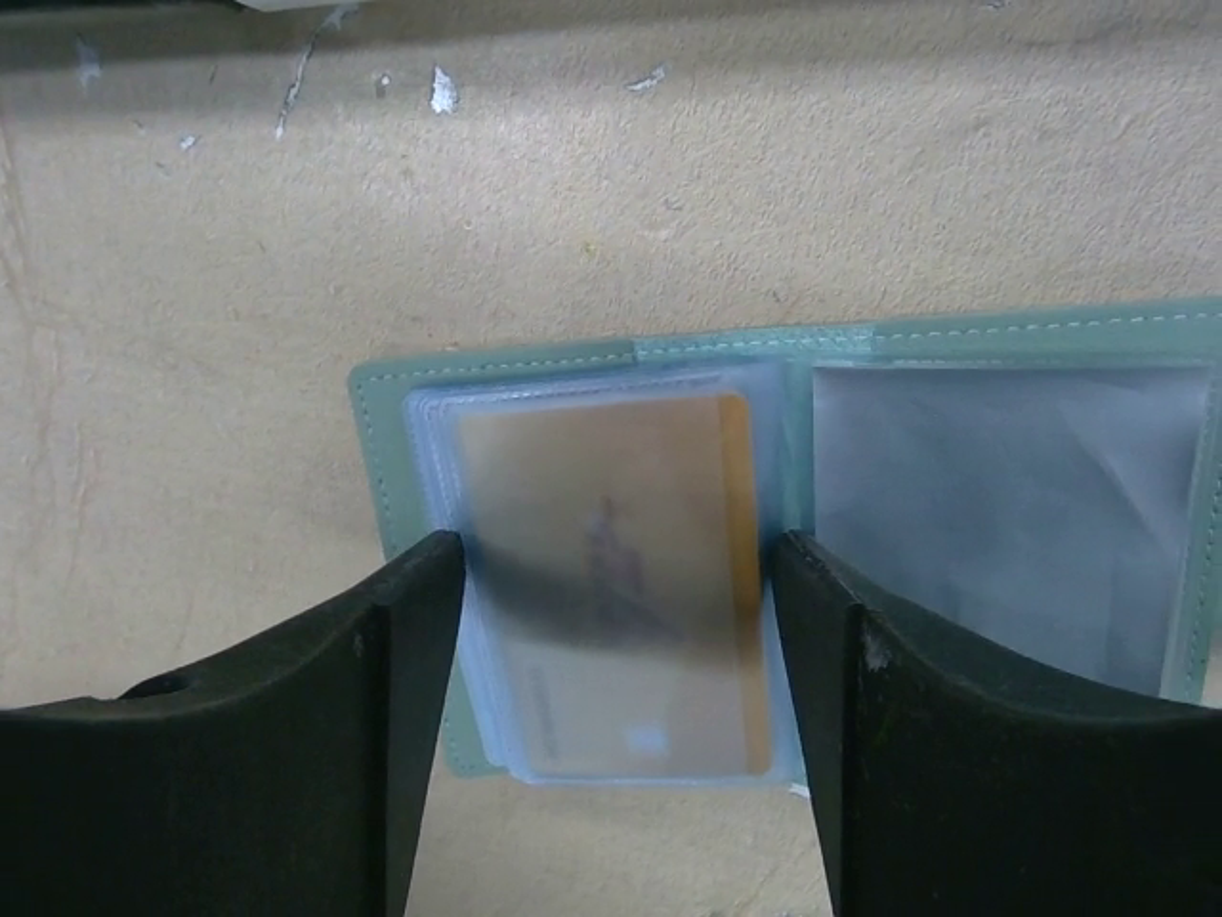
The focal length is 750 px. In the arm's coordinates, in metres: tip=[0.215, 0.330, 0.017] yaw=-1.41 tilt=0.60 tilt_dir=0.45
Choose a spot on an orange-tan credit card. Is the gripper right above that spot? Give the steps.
Orange-tan credit card: pixel (613, 524)
Spot straight below the gripper: (617, 548)
Gap right in the image ≈ 0.000 m
Gap up in the image ≈ 0.005 m
Image right, in the arm's axes = (cos(yaw), sin(yaw)) = (cos(-1.41), sin(-1.41)) = (0.160, -0.987)
Image up, in the arm's axes = (-sin(yaw), cos(yaw)) = (0.987, 0.160)
Move = gap right * image right + gap up * image up = 0.000 * (0.160, -0.987) + 0.005 * (0.987, 0.160) = (0.005, 0.001) m
Goal = tip + move = (0.215, 0.330) + (0.005, 0.001) = (0.220, 0.331) m
Distance to move = sqrt(0.005^2 + 0.001^2) = 0.005 m
Lined up (within 0.02 m)? 0.005 < 0.02, so yes
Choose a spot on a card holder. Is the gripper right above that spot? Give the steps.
Card holder: pixel (1104, 514)
Spot straight below the gripper: (617, 548)
Gap right in the image ≈ 0.088 m
Gap up in the image ≈ 0.012 m
Image right, in the arm's axes = (cos(yaw), sin(yaw)) = (cos(-1.41), sin(-1.41)) = (0.160, -0.987)
Image up, in the arm's axes = (-sin(yaw), cos(yaw)) = (0.987, 0.160)
Move = gap right * image right + gap up * image up = 0.088 * (0.160, -0.987) + 0.012 * (0.987, 0.160) = (0.026, -0.085) m
Goal = tip + move = (0.215, 0.330) + (0.026, -0.085) = (0.241, 0.245) m
Distance to move = sqrt(0.026^2 + (-0.085)^2) = 0.089 m
Lined up (within 0.02 m)? 0.089 >= 0.02, so no
